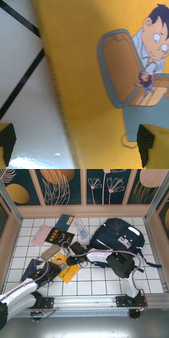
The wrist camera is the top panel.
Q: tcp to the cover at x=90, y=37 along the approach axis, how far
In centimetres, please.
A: 2.9 centimetres
